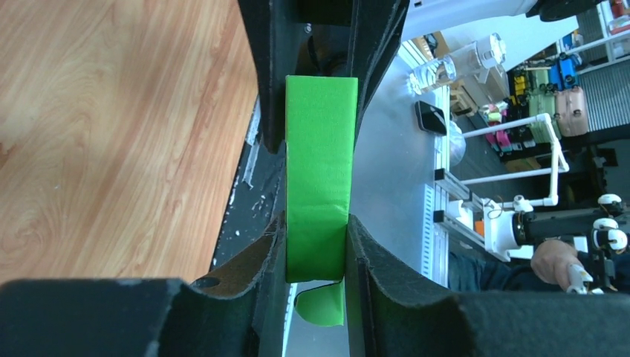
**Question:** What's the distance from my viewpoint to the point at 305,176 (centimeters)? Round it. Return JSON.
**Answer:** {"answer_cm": 12}

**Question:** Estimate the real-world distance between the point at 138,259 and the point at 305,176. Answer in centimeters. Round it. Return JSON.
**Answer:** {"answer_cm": 28}

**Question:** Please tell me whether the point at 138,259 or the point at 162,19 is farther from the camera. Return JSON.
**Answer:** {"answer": "point at 162,19"}

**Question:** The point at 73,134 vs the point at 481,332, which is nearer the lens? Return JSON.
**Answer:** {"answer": "point at 481,332"}

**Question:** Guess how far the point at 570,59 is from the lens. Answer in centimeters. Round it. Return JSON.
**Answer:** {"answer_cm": 366}

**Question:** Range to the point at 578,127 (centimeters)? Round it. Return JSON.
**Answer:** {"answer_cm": 361}

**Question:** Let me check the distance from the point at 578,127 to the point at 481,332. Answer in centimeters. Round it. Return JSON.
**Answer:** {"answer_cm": 465}

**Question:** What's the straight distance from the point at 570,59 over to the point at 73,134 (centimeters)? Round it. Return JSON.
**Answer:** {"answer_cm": 478}

